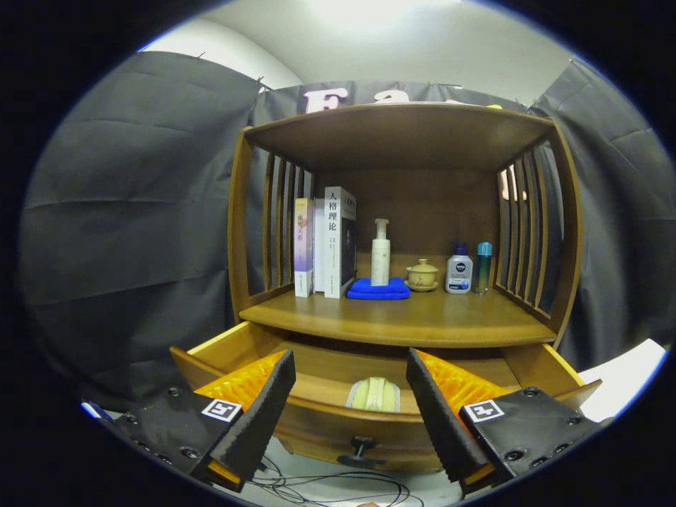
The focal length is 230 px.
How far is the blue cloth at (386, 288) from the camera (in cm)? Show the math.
Physical span: about 12.9 cm
Edge pixels: (349, 288), (409, 288)
Span in pixels = 409 - 349 = 60 px
Distance = focal length * physical span / span in pixels = 230 * 12.9 / 60 = 49.5 cm
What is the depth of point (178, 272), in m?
0.715
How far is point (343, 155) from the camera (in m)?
0.483
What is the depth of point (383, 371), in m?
0.366
